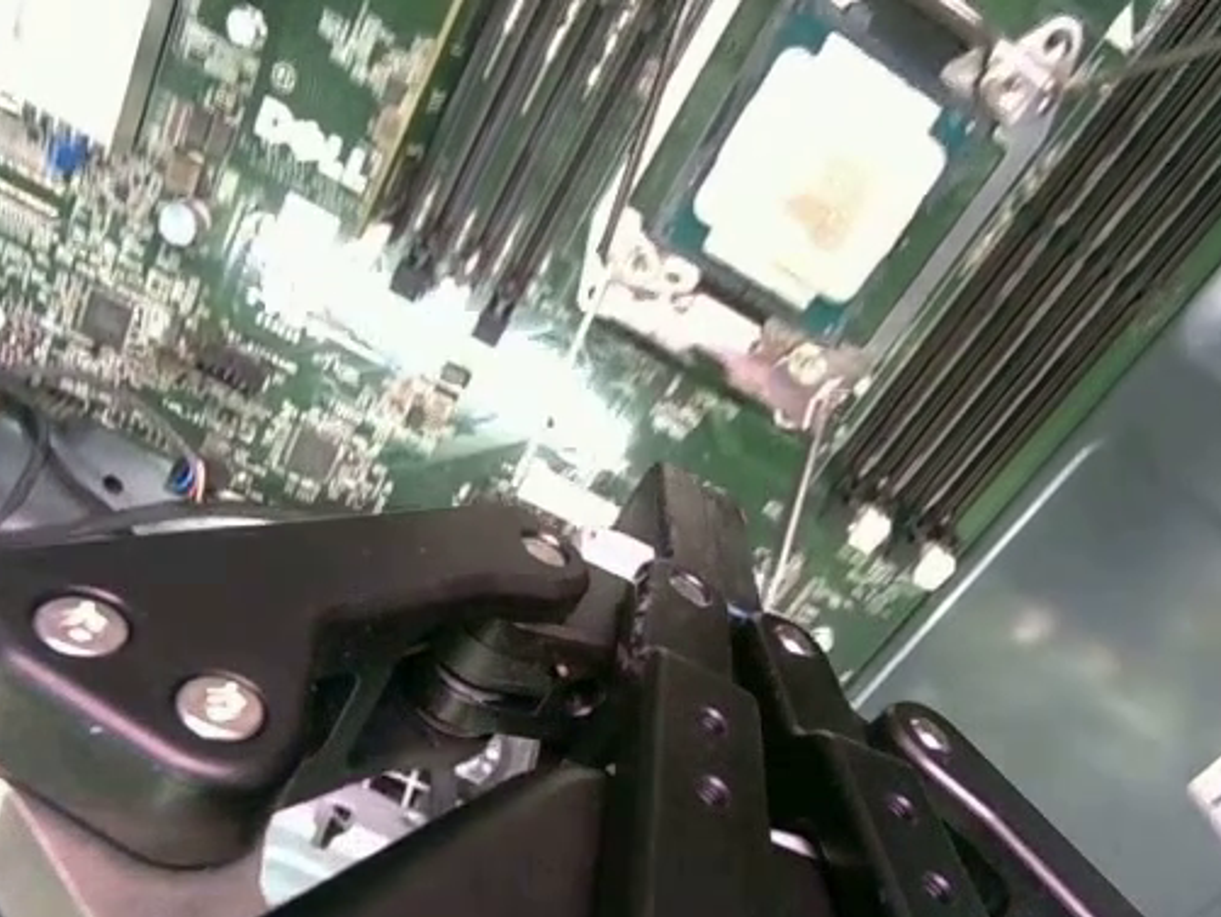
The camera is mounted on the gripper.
- Is the cpu narrow enough for gripper fingers that max out at 2.3 cm?
- no
- Looking at the picture, is the lever down or up from the socket? Just say which.
- down
- To get to the cpu, what vertical direction in the photo does the socket need to move in?
- up
